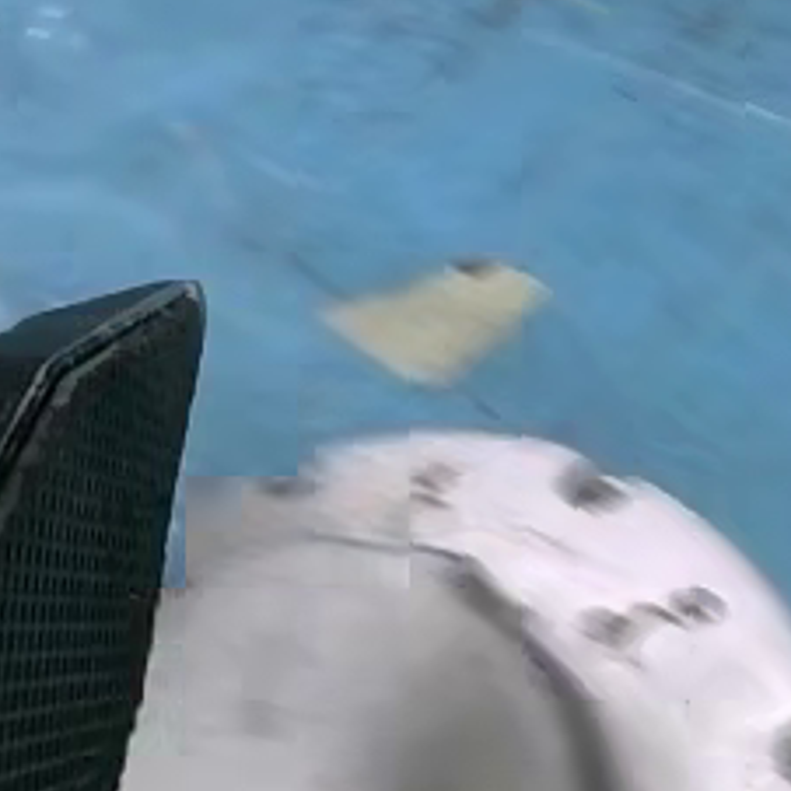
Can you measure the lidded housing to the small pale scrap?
Approximately 9.5 cm.

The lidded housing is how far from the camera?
Depth: 11.8 cm.

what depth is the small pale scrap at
Somewhere near 20.8 cm.

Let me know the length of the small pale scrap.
Roughly 3.0 cm at its longest.

